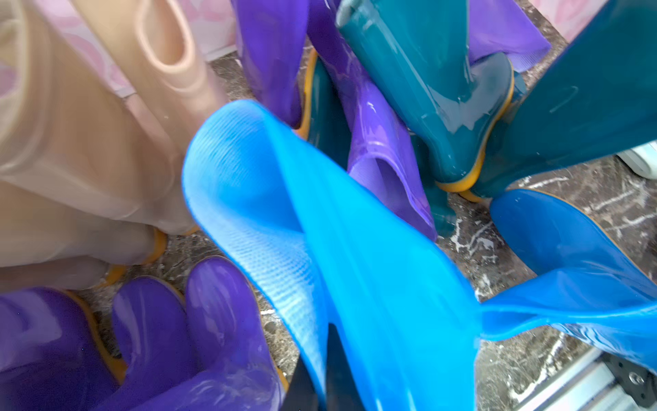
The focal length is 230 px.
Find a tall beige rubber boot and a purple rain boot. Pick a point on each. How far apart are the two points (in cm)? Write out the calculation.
Tall beige rubber boot: pixel (78, 153), depth ~ 14.6 cm
Purple rain boot: pixel (149, 320), depth ~ 28.4 cm
Offset in the image plane ~ 17.4 cm
Depth offset = 28.4 - 14.6 = 13.8 cm
Distance = sqrt(offset in the image plane**2 + depth offset**2) = sqrt(17.4**2 + 13.8**2) = 22.2 cm
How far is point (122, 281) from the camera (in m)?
0.34
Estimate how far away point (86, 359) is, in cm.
26.8
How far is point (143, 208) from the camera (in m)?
0.23
